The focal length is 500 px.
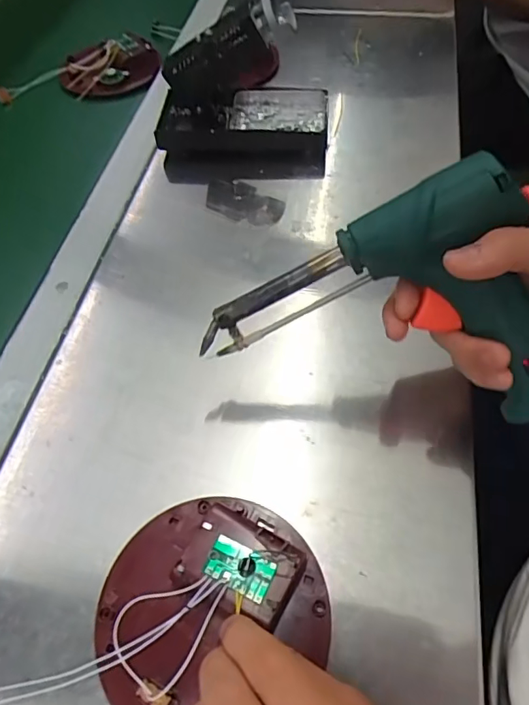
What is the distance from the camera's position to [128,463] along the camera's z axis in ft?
1.05

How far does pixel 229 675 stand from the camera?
202 mm

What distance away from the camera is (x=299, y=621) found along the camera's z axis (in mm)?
263

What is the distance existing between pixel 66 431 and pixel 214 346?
121 mm

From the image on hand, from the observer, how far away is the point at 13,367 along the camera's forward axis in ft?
1.21

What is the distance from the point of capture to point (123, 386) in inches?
13.93

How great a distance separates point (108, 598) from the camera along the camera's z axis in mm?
272

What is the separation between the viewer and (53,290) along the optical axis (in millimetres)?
407

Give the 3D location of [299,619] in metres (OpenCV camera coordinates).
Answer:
(0.018, 0.140, 0.264)

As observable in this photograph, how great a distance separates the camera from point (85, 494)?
1.020 ft

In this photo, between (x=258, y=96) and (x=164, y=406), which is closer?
(x=164, y=406)

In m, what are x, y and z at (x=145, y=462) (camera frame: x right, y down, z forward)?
(-0.076, 0.070, 0.320)

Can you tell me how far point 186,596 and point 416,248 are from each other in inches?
8.43

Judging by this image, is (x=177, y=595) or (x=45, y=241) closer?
(x=177, y=595)

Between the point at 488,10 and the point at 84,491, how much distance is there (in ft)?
2.90

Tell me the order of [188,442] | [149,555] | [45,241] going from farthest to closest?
1. [45,241]
2. [188,442]
3. [149,555]

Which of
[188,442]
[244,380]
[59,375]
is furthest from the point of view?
[244,380]

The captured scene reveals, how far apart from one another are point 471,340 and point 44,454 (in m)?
0.27

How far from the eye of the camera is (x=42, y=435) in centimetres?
33.6

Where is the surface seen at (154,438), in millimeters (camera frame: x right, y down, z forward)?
(-72, 56, 329)

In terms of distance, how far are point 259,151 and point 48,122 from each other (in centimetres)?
29.2

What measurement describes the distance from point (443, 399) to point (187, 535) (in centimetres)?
20.7

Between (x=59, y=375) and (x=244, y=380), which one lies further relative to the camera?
(x=244, y=380)
